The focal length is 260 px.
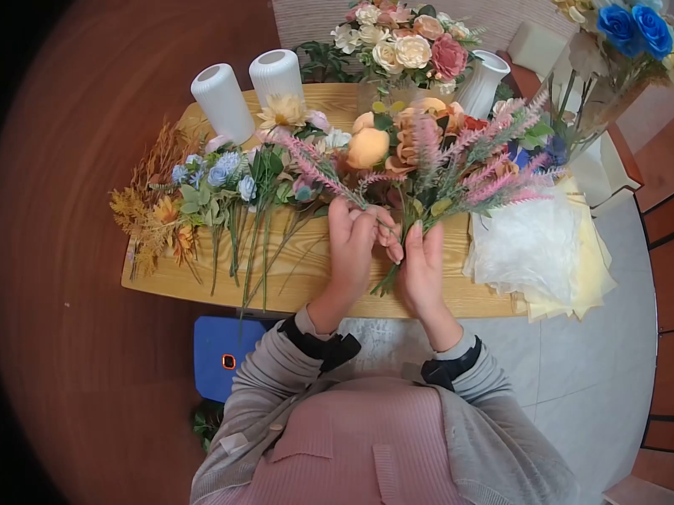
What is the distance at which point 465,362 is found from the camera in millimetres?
314

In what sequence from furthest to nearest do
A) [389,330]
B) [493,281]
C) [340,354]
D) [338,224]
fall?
[389,330]
[493,281]
[340,354]
[338,224]

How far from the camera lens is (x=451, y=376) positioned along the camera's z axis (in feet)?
1.068

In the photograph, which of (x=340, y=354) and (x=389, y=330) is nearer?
(x=340, y=354)

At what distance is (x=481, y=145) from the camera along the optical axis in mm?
202

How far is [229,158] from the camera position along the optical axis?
43.1 cm

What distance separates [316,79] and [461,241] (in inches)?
57.47

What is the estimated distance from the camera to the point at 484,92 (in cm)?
35.6

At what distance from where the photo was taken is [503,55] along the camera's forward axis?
973 millimetres

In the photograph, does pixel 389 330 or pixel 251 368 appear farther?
pixel 389 330

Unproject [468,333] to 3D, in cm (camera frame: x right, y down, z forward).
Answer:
(18.9, 12.1, 33.0)

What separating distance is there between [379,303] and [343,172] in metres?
0.219

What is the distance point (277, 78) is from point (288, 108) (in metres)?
0.068

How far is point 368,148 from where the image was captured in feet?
0.762

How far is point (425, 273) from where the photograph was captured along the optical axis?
0.298 m

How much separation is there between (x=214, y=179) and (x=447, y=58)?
0.417 m

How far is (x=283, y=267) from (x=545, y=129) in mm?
575

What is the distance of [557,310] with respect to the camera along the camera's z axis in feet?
1.223

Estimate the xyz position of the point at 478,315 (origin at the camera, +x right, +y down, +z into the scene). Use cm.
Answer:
(24.7, 11.3, 39.8)

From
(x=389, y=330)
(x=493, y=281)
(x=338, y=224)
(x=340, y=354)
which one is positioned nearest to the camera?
(x=338, y=224)

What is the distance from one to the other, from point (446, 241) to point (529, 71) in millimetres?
1437

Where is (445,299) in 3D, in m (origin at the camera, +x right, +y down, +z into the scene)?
(0.188, 0.084, 0.417)
